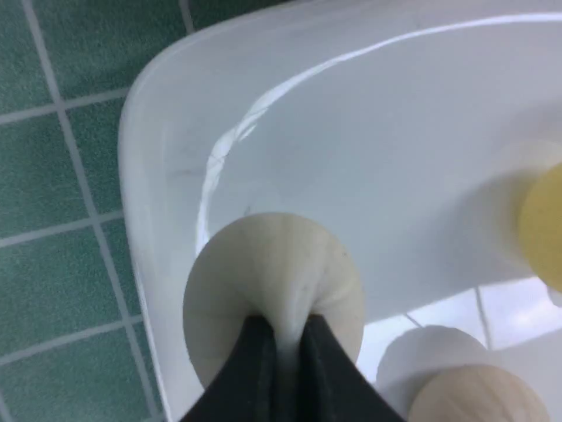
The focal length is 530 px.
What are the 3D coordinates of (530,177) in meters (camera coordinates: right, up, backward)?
(0.095, 0.013, -0.206)

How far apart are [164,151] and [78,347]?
82 mm

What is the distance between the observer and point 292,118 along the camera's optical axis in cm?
18.0

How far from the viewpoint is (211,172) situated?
0.177m

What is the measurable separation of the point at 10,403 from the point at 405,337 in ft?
0.489

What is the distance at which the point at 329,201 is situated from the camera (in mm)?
190

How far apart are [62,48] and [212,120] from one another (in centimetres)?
5.6

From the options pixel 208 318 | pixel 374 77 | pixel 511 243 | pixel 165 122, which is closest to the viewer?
pixel 208 318

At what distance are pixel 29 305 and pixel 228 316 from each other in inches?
4.06

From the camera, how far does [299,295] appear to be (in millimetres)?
113

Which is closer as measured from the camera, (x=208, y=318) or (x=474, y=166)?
(x=208, y=318)

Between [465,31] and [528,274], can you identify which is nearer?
[465,31]

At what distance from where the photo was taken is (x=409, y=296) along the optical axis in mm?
204

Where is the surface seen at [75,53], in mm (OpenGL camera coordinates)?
(-68, 52, -175)

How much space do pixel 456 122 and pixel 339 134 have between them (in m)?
0.044

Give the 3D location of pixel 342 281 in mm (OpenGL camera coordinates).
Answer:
(14, -17, -125)

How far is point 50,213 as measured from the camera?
181 mm

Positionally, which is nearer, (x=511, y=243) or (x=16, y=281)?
(x=16, y=281)

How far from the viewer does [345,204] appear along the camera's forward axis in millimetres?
191

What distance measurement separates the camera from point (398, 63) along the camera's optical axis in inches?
7.24

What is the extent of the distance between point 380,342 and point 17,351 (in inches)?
5.26

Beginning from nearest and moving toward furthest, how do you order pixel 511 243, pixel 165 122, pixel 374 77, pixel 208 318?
pixel 208 318 → pixel 165 122 → pixel 374 77 → pixel 511 243

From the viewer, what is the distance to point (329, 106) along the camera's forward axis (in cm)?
18.2
